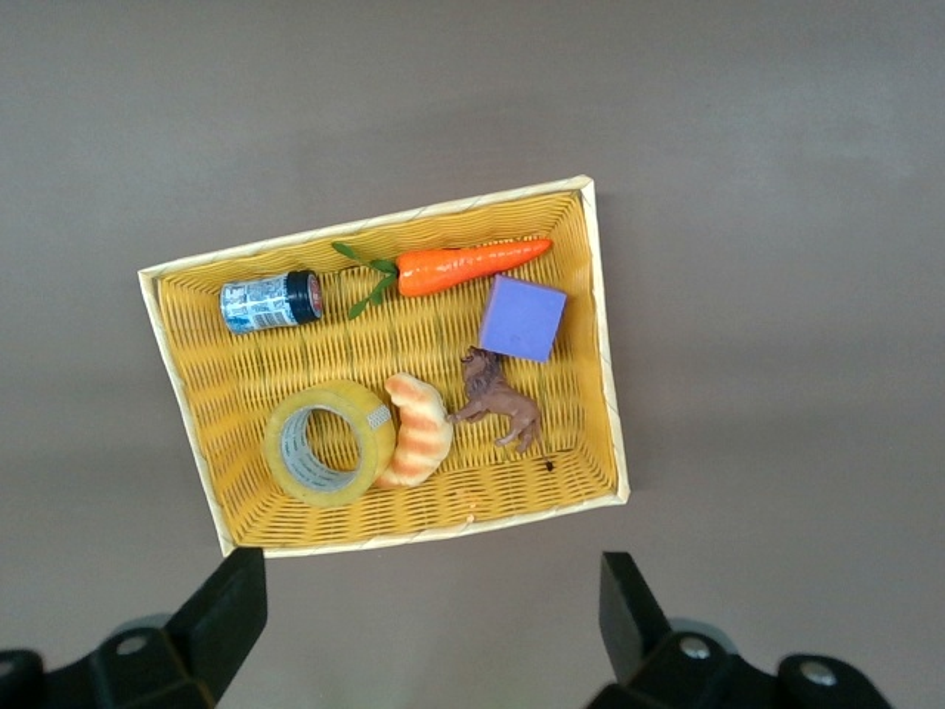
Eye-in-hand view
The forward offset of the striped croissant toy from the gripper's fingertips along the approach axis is 37cm.
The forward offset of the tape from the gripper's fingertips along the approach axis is 36cm.
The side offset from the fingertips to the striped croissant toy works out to 3cm to the left.
